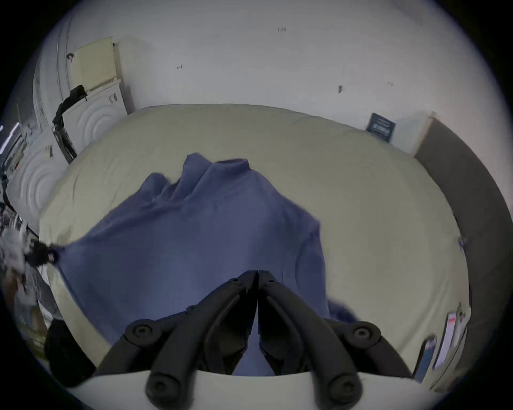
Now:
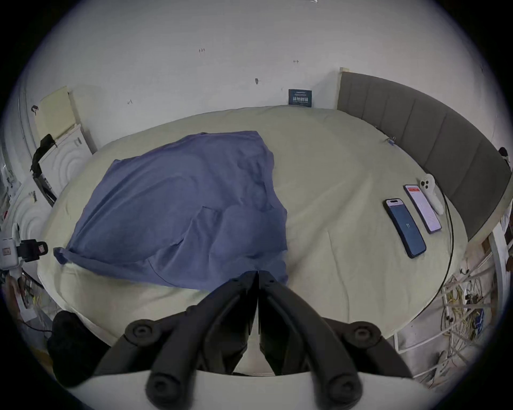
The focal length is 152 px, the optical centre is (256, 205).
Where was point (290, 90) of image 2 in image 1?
[373, 115]
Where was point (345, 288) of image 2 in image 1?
out of view
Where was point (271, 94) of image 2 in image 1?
[352, 110]
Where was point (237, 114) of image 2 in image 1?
[310, 126]
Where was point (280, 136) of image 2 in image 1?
[369, 203]
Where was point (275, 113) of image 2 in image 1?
[357, 143]
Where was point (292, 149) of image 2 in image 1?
[381, 239]
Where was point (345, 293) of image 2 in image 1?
out of view
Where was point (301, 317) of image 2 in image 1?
on the gripper
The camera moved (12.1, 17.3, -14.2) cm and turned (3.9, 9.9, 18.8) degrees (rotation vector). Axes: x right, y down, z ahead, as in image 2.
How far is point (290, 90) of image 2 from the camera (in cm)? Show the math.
In image 1: (373, 115)
Lens distortion: too large to triangulate
Depth ≈ 85.2 cm
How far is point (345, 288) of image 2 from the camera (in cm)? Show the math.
In image 1: out of view, so can't triangulate
Depth ≈ 17.4 cm
